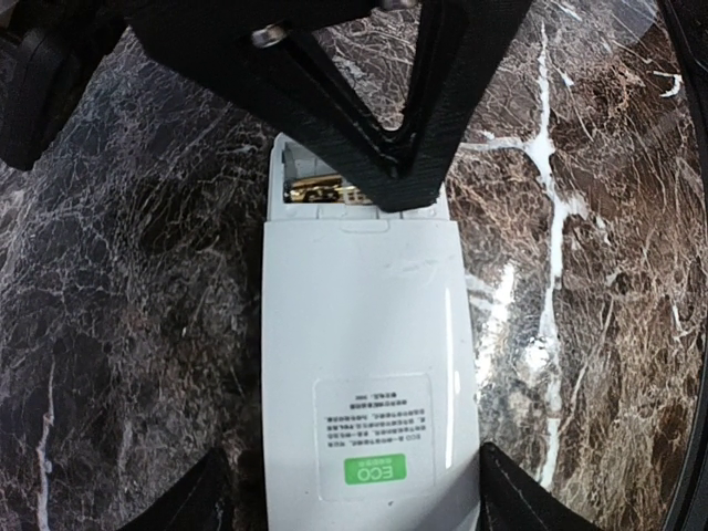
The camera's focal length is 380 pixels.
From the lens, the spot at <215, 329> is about 10.7 cm away.
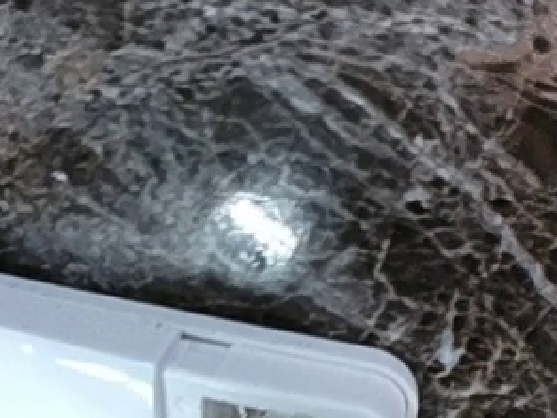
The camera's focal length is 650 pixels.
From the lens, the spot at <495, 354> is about 8.9 cm away.
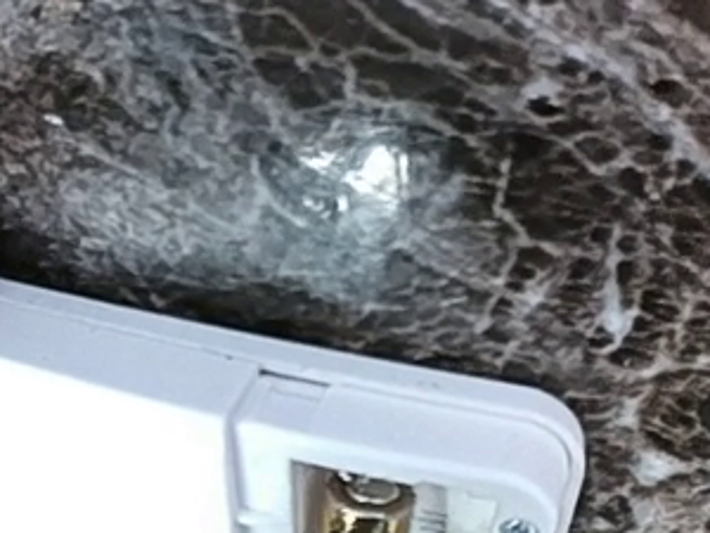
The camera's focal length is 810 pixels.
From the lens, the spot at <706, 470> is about 8.5 cm away.
